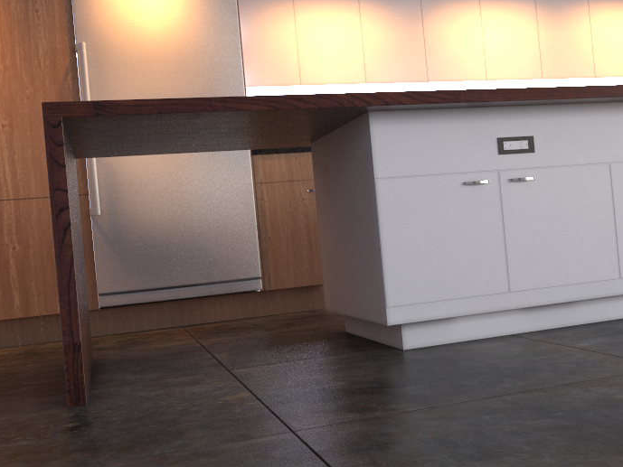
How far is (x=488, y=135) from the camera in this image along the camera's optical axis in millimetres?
3095

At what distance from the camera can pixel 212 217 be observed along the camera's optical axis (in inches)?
192

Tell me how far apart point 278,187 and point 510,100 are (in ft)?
7.49

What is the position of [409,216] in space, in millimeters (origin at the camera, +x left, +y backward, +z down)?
(-369, -3006, -65)

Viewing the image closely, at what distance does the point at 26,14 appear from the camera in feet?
15.5

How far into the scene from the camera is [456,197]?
3.05 meters

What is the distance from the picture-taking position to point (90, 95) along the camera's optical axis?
475 cm

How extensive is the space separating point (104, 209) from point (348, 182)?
6.49 feet

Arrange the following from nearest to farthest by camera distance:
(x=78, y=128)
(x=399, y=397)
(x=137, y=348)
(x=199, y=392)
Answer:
(x=399, y=397), (x=199, y=392), (x=78, y=128), (x=137, y=348)

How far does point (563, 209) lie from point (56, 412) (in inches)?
79.1

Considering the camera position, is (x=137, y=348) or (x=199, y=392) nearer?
(x=199, y=392)

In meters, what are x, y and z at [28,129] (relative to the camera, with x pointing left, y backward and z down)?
(1.60, -4.71, -0.59)

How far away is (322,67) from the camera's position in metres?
5.70

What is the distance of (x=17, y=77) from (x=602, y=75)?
431 centimetres

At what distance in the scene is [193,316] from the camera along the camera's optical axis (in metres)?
4.96

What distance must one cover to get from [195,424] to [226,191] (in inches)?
113

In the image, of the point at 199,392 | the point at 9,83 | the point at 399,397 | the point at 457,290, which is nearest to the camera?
the point at 399,397

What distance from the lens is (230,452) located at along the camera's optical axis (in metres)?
1.81

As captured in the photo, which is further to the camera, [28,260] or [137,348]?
[28,260]

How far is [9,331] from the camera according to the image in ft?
15.5

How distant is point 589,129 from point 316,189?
1.30m

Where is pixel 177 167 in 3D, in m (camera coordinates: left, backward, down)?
(0.79, -4.83, -0.39)

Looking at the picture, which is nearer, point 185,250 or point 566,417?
point 566,417
